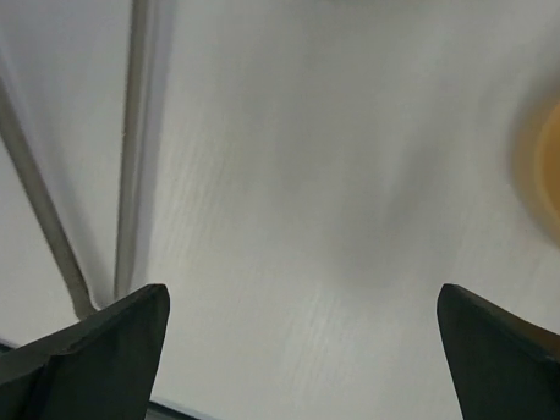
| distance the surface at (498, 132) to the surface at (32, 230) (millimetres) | 274 |
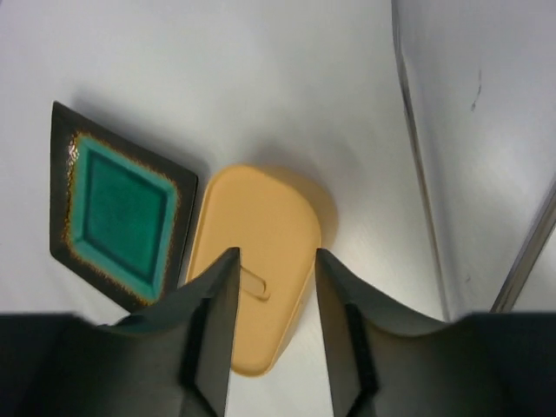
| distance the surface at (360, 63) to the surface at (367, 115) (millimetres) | 37 |
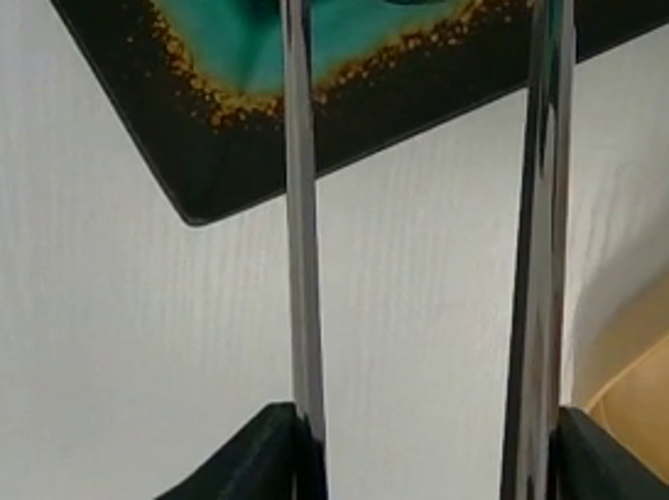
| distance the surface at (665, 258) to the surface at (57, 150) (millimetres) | 190 |
